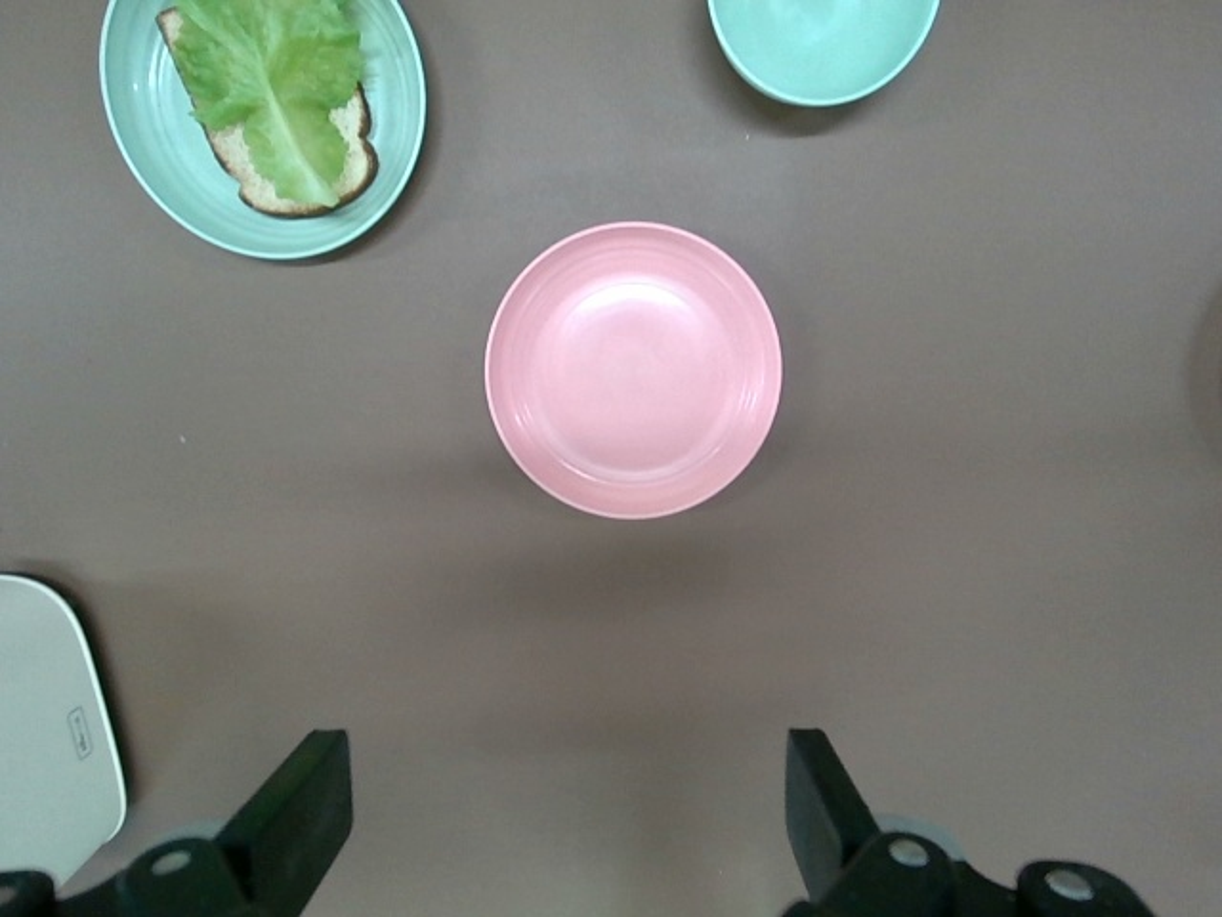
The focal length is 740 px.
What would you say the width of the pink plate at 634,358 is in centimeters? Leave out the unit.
19.7
